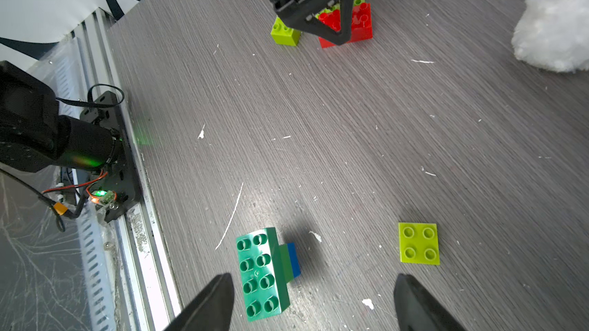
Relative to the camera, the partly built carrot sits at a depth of 19 cm.
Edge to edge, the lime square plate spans 3 cm.
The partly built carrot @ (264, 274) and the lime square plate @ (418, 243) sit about 13 cm from each other.
